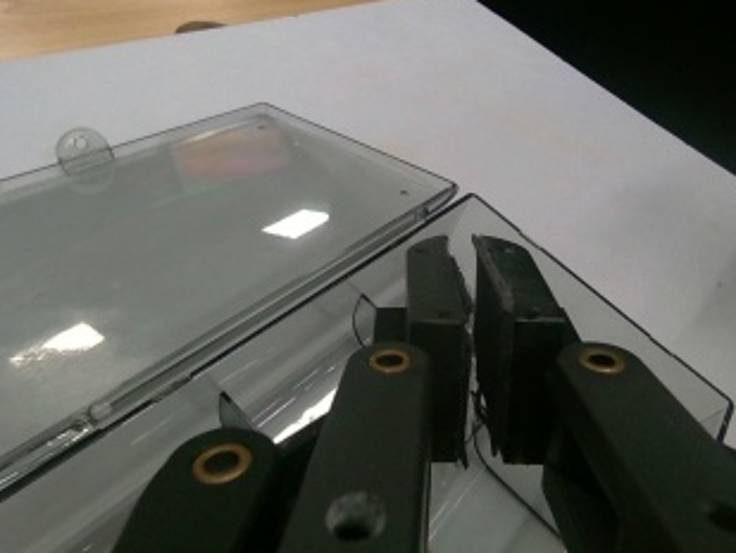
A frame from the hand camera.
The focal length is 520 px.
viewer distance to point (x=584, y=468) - 6.8 centimeters.
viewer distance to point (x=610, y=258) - 27.8 centimeters.
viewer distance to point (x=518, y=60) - 40.6 centimeters.
